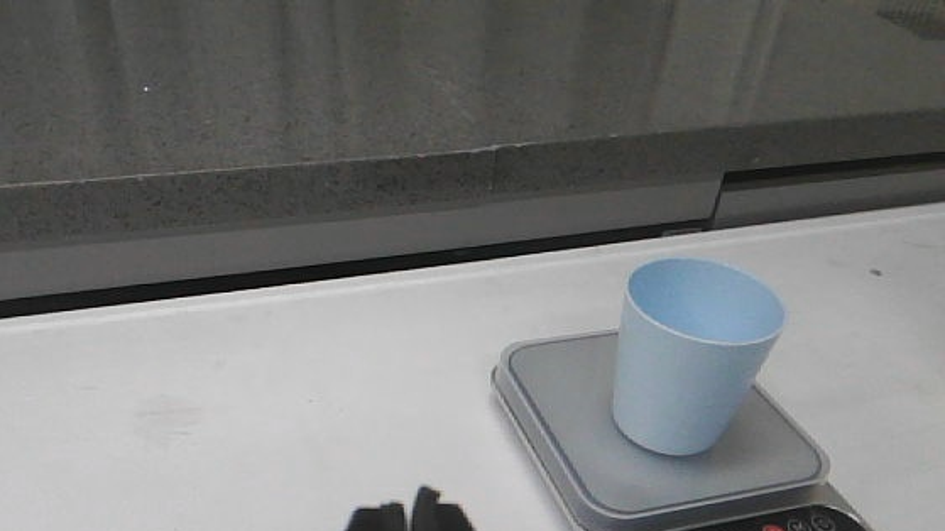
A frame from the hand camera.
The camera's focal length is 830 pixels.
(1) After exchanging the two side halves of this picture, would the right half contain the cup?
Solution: no
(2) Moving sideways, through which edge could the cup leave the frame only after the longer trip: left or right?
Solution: left
